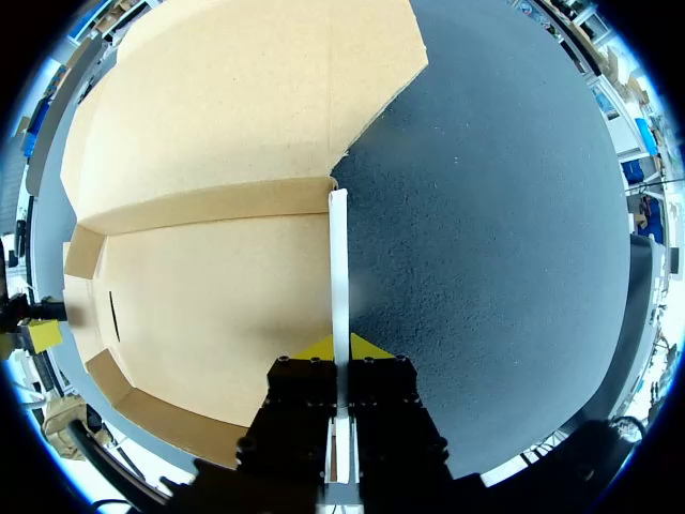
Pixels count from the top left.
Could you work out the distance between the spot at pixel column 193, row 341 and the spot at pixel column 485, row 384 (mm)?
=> Approximately 190 mm.
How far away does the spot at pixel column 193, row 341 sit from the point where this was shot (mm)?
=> About 103 mm from the camera.
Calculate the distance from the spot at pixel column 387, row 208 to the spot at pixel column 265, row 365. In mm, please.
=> About 104 mm apart.
